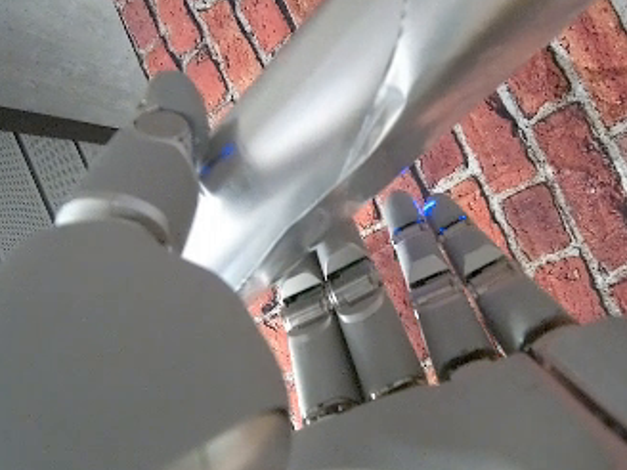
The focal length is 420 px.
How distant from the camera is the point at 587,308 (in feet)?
1.68

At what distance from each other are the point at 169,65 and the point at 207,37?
9.0 cm

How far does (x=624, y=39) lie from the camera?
0.49 metres

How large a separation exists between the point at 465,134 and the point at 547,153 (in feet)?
0.34

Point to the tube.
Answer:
[406,86]

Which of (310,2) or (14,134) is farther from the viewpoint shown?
(14,134)

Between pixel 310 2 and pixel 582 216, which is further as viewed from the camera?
pixel 310 2

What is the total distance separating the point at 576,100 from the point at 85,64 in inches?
55.57

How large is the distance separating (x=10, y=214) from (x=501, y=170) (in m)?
1.31

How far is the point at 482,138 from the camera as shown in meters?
0.55

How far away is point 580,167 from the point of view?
0.51 m

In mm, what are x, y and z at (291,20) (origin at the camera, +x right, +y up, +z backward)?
(-30, 291, -673)

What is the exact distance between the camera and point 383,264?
606 mm

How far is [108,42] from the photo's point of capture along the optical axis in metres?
1.40

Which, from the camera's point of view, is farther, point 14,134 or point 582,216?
point 14,134

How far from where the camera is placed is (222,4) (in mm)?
724

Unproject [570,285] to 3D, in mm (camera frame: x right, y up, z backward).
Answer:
(328, -60, -518)

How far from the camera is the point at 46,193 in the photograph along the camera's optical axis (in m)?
1.40
